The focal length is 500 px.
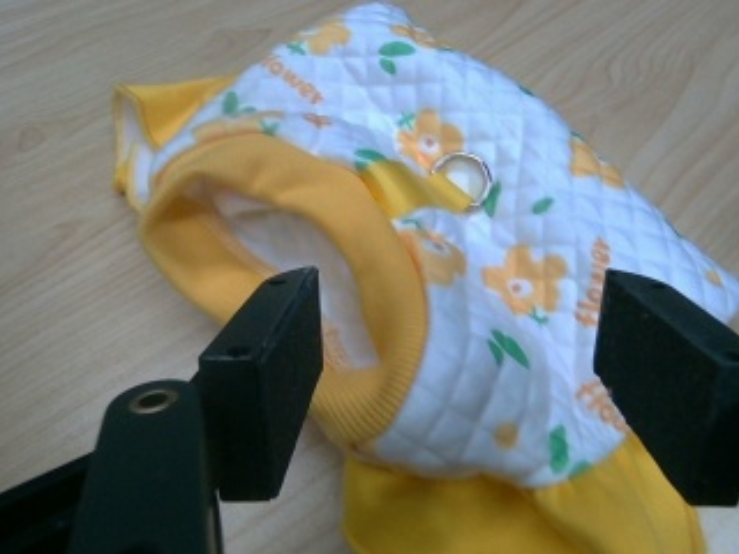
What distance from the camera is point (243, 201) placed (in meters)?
0.165

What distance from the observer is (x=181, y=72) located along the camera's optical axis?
0.828 feet

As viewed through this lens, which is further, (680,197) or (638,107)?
(638,107)

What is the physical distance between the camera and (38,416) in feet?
0.553

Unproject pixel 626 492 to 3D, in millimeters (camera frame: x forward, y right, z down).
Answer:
(120, 65, 54)

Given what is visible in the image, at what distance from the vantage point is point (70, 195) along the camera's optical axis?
216 mm

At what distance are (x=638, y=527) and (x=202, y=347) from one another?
142mm

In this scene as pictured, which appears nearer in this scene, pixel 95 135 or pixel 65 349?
pixel 65 349

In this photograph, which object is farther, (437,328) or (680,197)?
(680,197)

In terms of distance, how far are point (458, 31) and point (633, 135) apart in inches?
4.24

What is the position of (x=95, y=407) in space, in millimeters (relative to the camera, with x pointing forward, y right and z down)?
(169, -88, 42)

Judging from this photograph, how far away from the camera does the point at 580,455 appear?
127 mm

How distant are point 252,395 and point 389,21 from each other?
7.29 inches

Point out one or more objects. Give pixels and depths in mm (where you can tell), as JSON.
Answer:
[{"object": "metal ring", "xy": [465, 176]}, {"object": "garment", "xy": [442, 264], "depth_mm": 141}]

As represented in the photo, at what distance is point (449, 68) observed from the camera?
0.194m

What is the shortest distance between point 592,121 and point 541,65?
44 mm

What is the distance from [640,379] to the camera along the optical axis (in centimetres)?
8.1

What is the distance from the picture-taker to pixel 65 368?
177 millimetres
